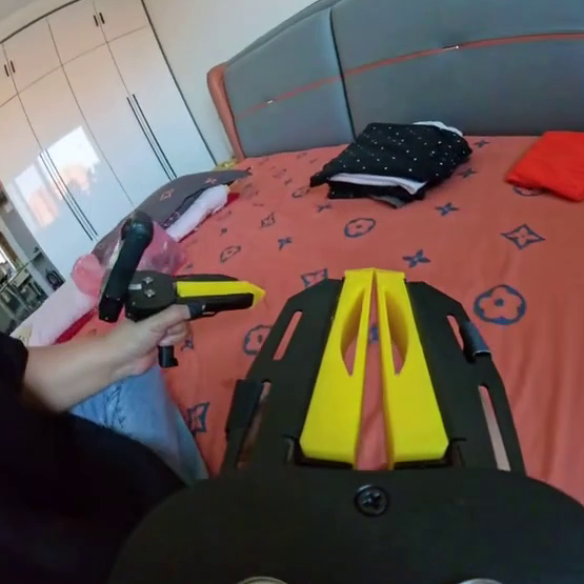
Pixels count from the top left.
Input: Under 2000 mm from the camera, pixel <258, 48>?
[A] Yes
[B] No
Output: A
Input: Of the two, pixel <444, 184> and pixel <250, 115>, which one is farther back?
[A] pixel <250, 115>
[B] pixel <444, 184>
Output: A
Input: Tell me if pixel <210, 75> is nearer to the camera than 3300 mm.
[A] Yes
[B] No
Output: A
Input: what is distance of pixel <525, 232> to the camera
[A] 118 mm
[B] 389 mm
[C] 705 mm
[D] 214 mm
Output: B
